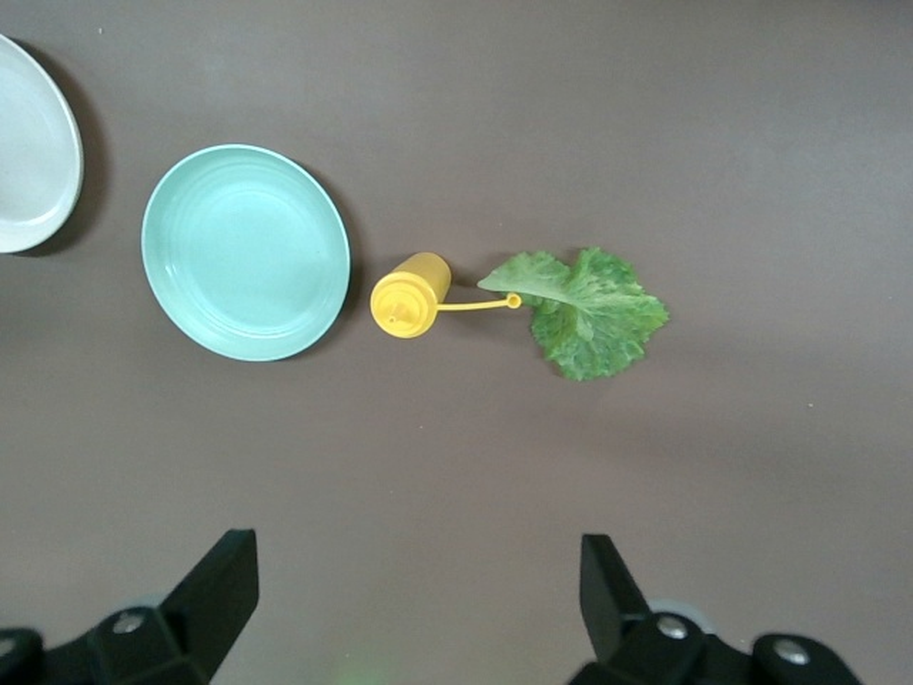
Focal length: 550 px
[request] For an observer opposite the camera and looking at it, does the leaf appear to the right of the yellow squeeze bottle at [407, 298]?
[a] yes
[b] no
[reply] b
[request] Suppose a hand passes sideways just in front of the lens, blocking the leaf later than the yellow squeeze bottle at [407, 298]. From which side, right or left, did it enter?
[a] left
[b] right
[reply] a
